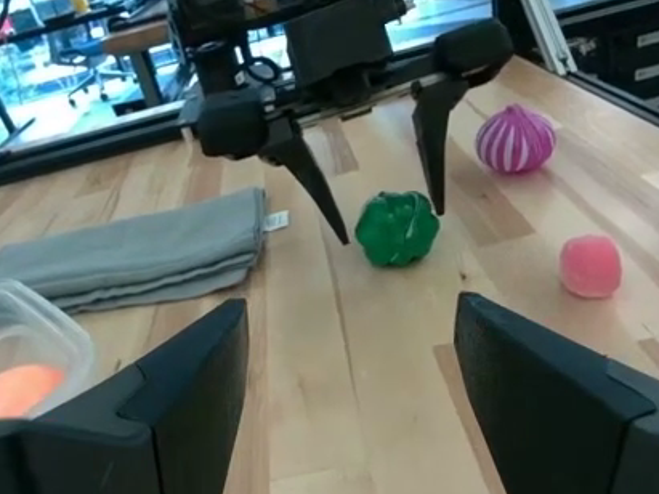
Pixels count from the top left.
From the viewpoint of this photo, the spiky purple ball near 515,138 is 38 centimeters away.
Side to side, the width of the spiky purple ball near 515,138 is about 5 centimeters.
